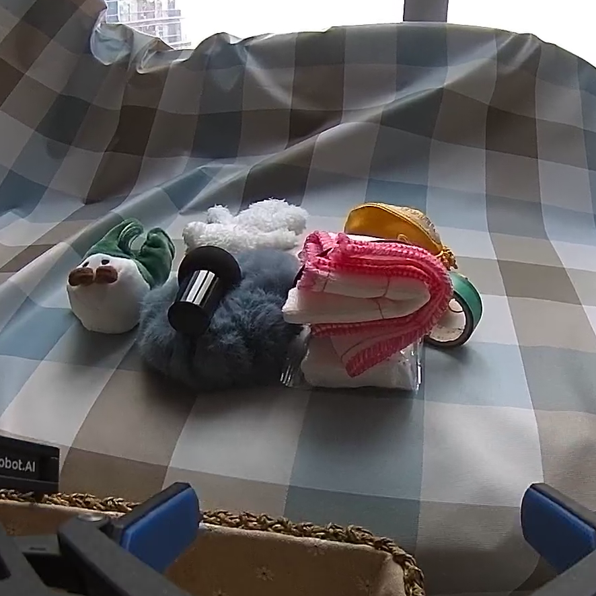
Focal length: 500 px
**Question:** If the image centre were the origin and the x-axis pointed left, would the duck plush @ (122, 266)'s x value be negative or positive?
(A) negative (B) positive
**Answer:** B

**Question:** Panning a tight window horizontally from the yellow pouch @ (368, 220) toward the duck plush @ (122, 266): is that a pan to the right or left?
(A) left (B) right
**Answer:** A

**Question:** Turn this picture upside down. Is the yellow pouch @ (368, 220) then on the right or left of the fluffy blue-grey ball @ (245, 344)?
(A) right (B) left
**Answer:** B

